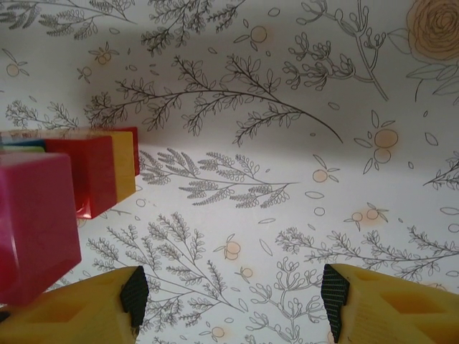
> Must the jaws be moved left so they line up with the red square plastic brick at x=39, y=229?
Yes
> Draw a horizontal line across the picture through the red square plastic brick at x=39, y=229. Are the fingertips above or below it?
Below
